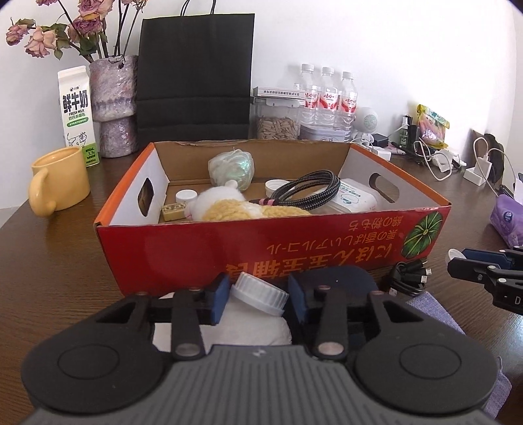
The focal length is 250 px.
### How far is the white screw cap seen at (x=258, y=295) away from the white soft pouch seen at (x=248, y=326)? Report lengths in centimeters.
~2.1 cm

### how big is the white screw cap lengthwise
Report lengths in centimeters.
~3.5 cm

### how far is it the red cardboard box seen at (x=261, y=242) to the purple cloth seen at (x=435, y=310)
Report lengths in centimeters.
~17.2 cm

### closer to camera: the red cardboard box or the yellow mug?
the red cardboard box

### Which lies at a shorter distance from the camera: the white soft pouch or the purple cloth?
the white soft pouch

